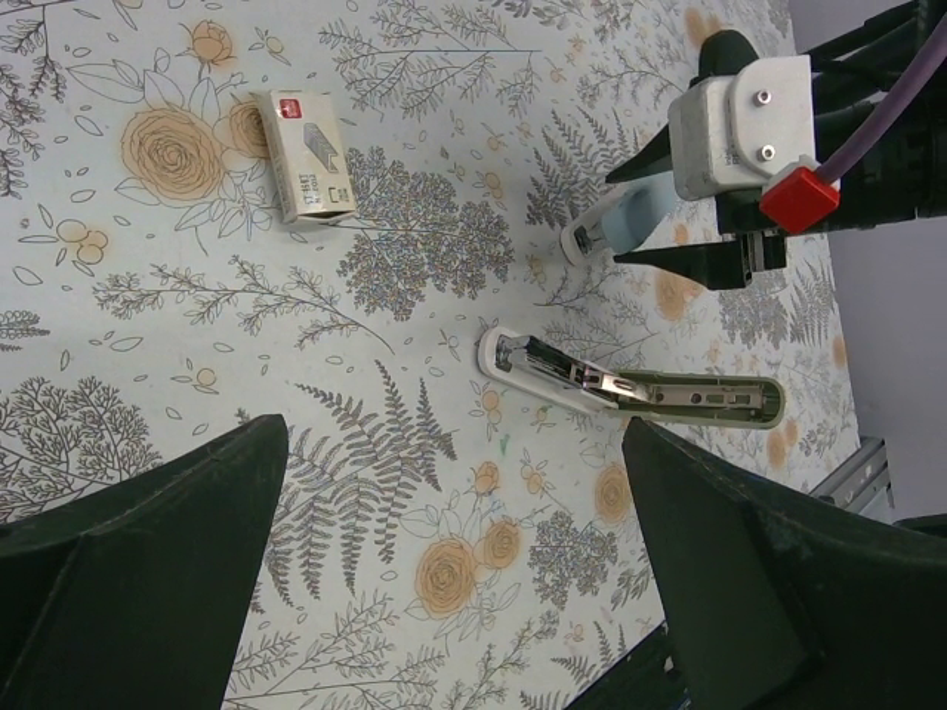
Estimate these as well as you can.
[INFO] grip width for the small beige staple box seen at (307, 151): 0.03 meters
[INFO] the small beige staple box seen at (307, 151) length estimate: 0.06 meters
